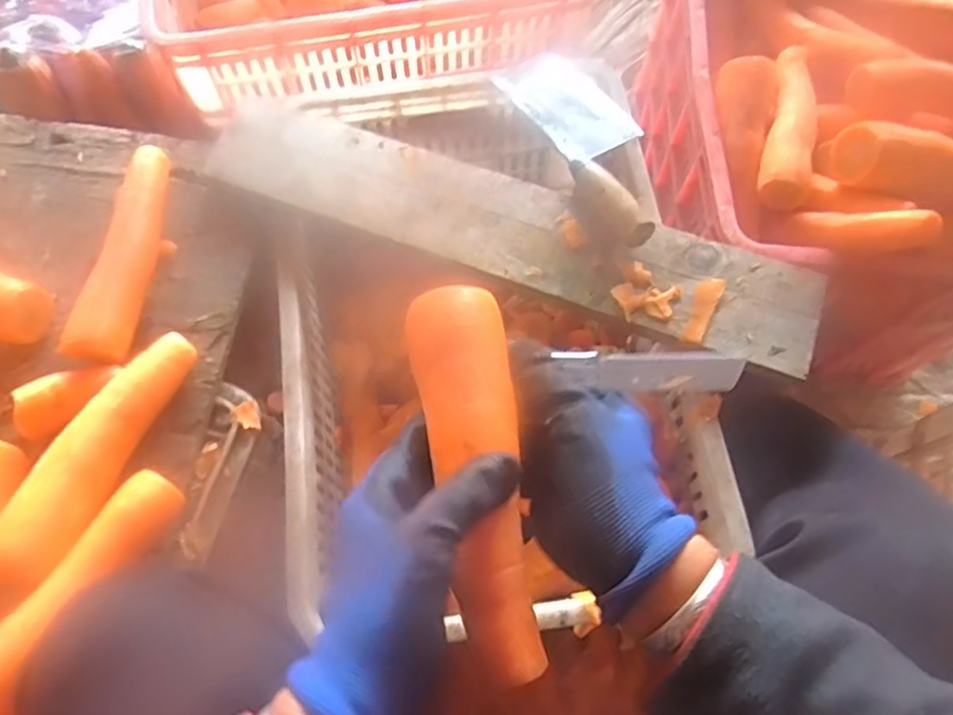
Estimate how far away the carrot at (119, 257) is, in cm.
55.9
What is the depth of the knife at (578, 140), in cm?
61.1
